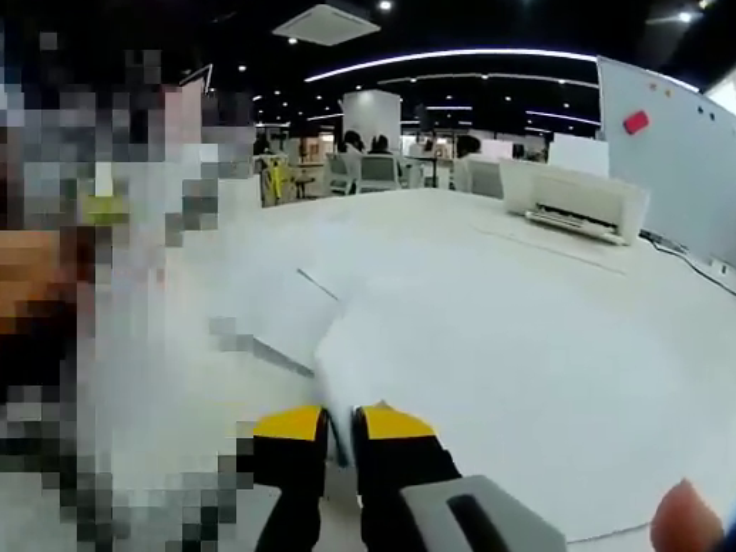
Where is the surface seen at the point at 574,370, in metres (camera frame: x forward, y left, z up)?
(0.163, -0.143, -0.064)

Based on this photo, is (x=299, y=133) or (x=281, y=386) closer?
(x=281, y=386)

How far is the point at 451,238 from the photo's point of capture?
18.01 inches

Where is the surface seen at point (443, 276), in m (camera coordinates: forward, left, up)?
(0.309, -0.079, -0.001)

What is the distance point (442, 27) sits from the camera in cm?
285.6

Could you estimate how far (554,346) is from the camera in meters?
0.191

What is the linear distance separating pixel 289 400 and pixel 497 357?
0.438ft

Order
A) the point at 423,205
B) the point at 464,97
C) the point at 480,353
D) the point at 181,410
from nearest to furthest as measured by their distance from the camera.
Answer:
the point at 181,410 < the point at 480,353 < the point at 423,205 < the point at 464,97

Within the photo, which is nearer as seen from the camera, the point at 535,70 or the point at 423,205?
the point at 423,205

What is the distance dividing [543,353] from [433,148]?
3795 millimetres

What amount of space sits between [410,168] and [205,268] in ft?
11.494

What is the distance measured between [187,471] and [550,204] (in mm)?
862

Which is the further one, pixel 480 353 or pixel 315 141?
pixel 315 141

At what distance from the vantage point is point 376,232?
0.464 m

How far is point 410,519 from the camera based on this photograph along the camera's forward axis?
0.047 m

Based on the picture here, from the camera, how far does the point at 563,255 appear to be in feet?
1.340

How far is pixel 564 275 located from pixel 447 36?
174.29 inches

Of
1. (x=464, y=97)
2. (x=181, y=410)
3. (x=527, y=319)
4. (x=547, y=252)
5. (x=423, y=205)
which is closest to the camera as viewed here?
(x=181, y=410)

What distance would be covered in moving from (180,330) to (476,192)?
256.8cm

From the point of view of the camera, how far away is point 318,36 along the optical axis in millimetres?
2803

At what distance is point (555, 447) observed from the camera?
0.110 m

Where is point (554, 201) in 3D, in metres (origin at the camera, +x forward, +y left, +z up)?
(0.665, -0.499, 0.193)

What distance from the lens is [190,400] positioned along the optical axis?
0.132 meters
